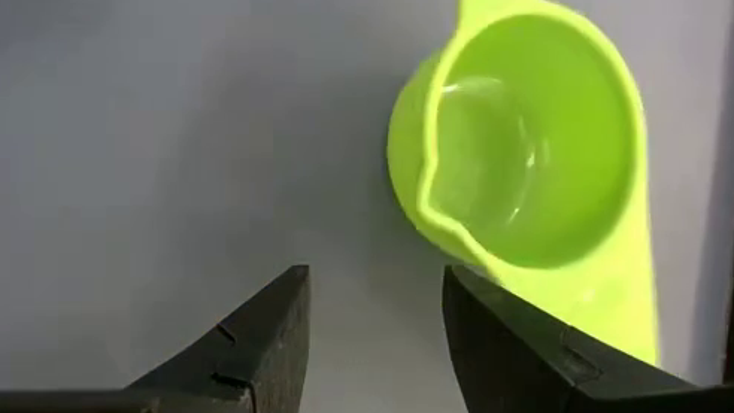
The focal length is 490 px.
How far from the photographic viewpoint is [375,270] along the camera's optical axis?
134 millimetres

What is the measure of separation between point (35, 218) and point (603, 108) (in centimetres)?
14.1

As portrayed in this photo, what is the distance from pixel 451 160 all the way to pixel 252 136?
0.183 ft

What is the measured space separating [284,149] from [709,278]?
16.4 cm

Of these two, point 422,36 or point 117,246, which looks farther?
point 422,36

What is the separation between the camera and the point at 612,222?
4.94 inches

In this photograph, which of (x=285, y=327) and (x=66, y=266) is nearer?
(x=285, y=327)

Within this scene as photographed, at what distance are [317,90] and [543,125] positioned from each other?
0.064 meters

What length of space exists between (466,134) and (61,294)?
11.1 cm

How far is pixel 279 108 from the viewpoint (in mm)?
129

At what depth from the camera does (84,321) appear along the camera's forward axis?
0.106 m

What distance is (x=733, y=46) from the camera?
205 mm

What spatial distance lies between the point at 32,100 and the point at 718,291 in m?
0.229

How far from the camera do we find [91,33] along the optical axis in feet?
0.371

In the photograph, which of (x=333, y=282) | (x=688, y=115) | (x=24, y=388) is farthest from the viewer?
(x=688, y=115)

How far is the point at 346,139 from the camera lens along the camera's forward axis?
0.136 meters

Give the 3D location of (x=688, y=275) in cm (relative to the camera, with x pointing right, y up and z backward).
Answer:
(11.6, -2.5, -18.1)

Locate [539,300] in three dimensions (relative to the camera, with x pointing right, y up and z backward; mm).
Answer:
(40, -22, -114)

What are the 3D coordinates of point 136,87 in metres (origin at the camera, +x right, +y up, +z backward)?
(-0.057, 0.029, -0.116)

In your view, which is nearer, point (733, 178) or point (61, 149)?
point (61, 149)

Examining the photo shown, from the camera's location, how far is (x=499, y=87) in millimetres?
138

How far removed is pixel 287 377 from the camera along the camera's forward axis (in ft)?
0.253

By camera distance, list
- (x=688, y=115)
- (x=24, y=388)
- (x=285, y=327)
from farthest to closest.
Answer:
(x=688, y=115)
(x=24, y=388)
(x=285, y=327)
